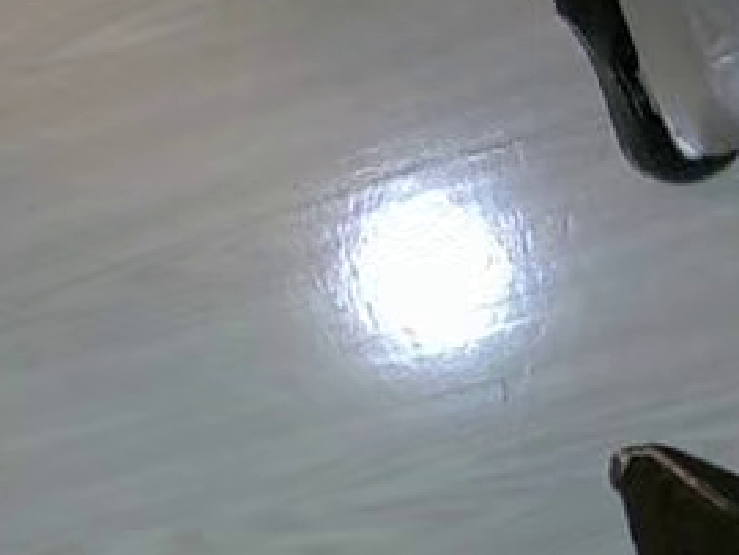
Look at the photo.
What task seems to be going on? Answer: The gripper is held open over a bare surface, but no clear task can be seen.
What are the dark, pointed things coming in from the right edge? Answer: Most likely the gripper's fingers.
Give me the depth of the spot at pixel (x=15, y=64). A rough figure will do. Answer: ~22 inches
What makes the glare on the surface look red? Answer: It isn't red; it's white.
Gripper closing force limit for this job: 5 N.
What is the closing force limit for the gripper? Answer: 5 N
